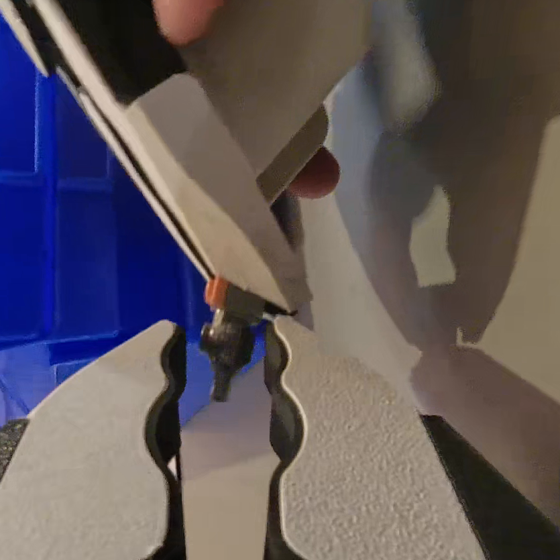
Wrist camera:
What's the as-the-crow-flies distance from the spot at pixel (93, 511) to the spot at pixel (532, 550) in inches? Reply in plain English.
A straight line from the spot at pixel (93, 511) to the spot at pixel (532, 550) would be 2.3 inches long.
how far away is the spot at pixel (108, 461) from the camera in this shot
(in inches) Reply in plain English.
The z-distance from the camera to the spot at pixel (108, 461) is 3.1 inches.
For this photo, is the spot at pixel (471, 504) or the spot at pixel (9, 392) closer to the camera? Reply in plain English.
In the comparison between the spot at pixel (471, 504) and the spot at pixel (9, 392), the closer to the camera is the spot at pixel (471, 504).
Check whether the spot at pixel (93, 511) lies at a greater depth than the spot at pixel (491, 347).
No
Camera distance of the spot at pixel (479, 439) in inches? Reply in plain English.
Relative to the camera, the spot at pixel (479, 439) sits at a depth of 5.3 inches.
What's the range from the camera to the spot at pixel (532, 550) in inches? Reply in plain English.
The picture puts the spot at pixel (532, 550) at a depth of 2.7 inches.
